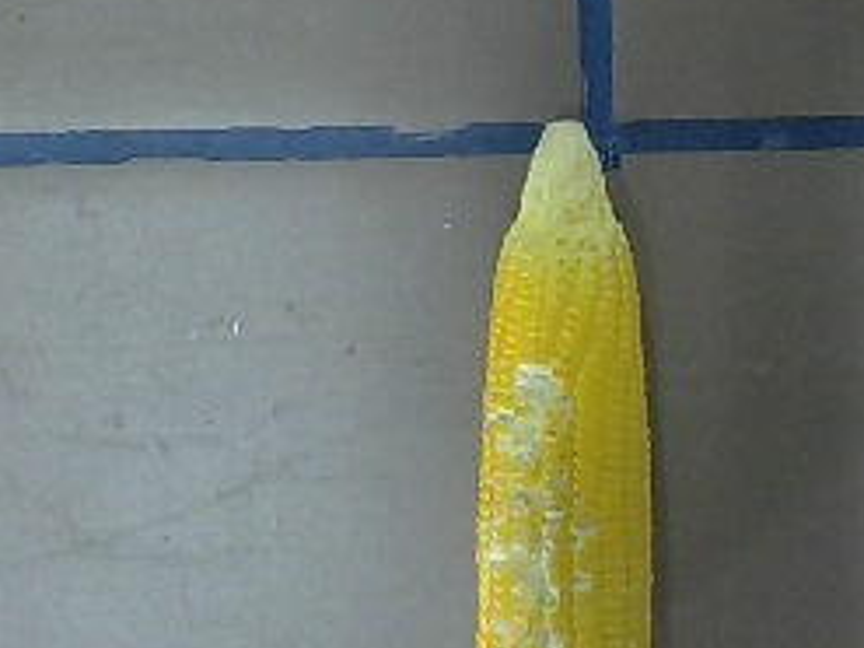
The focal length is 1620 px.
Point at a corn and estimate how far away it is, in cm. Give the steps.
Pixel: (568, 397)
Edges: (484, 439), (648, 439)
Apparent size = 648 - 484 = 164 px
True size ≈ 5.0 cm
Distance from the camera = focal length × true size / apparent size = 1620 × 5.0 / 164 = 49.4 cm
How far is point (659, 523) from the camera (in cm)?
50.5
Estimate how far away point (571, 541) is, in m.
0.48
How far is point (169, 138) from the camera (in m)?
0.49
